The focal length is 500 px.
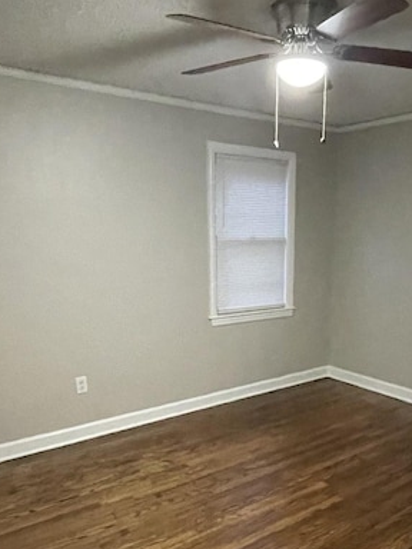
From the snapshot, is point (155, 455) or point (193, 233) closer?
point (155, 455)

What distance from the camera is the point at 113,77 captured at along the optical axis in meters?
3.55

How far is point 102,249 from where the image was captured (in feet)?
12.2

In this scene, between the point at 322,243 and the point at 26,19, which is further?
the point at 322,243

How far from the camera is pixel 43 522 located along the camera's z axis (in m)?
2.60

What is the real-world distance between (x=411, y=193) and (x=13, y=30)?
3082mm

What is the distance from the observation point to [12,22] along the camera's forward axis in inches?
106

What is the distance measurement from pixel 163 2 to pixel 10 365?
7.74ft

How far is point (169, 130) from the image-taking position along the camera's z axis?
3.98 metres

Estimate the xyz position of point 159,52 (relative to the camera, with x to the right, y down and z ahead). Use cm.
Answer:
(-23, -117, 301)

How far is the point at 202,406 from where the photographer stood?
423 cm

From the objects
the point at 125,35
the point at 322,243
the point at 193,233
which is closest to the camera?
the point at 125,35

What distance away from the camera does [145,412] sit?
395 cm

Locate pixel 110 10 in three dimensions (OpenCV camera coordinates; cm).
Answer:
(-40, -114, 251)

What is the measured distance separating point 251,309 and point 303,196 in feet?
3.80

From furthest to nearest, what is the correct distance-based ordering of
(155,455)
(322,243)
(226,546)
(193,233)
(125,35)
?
(322,243) → (193,233) → (155,455) → (125,35) → (226,546)

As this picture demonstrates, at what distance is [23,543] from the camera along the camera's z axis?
2.42 m

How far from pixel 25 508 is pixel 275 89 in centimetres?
308

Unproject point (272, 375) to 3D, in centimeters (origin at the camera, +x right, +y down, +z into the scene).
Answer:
(66, 100, 466)

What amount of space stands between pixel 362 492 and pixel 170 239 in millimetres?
2329

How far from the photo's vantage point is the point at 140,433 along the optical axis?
375 centimetres

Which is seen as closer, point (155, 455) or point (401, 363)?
point (155, 455)

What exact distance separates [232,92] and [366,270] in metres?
2.00
